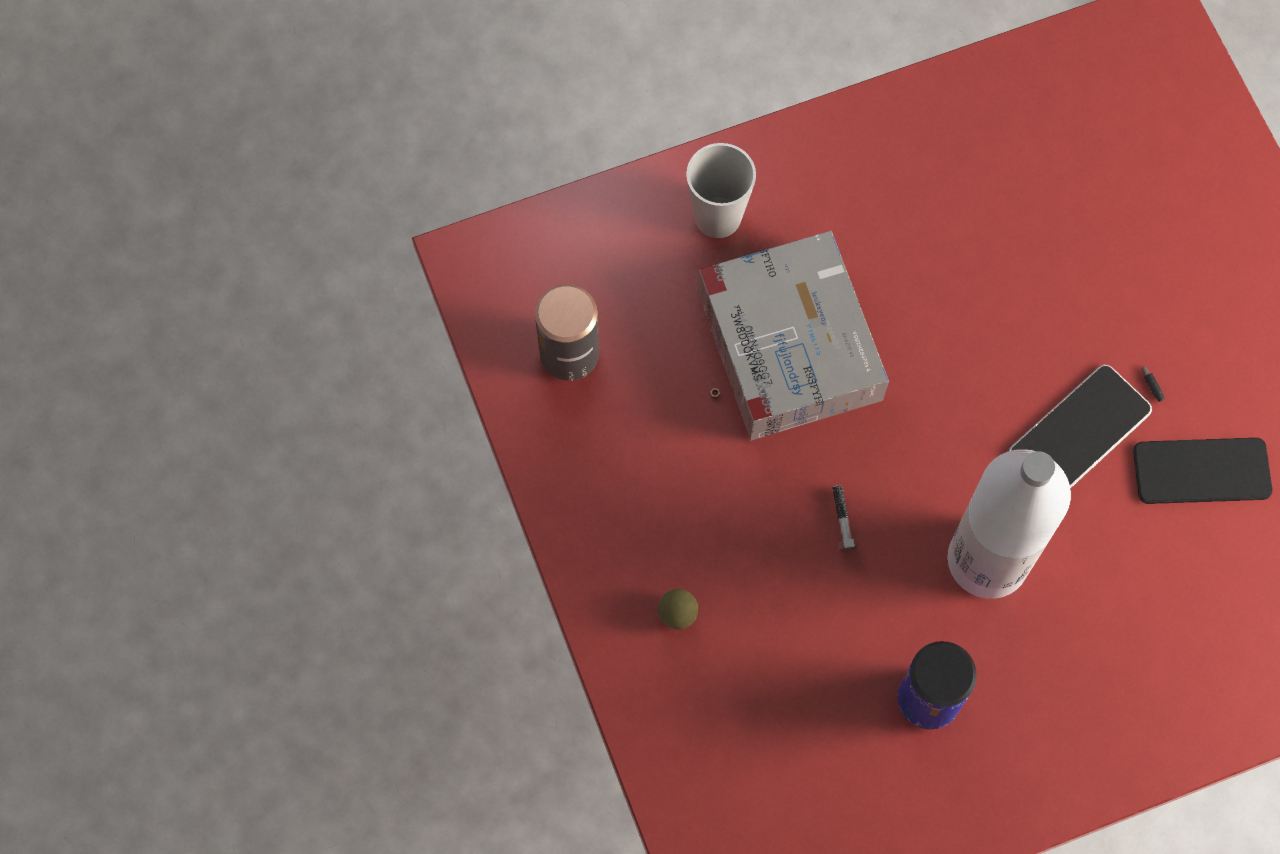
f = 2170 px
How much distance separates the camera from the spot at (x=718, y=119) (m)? 3.50
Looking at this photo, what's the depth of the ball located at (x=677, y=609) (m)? 2.26
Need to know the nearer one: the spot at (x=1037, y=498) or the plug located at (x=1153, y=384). spot at (x=1037, y=498)
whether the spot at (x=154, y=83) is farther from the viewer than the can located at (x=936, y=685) yep
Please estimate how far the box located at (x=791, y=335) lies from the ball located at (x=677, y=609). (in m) 0.33
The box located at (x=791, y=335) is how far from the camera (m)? 2.34
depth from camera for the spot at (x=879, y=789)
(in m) 2.24
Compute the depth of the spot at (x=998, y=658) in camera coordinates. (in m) 2.28
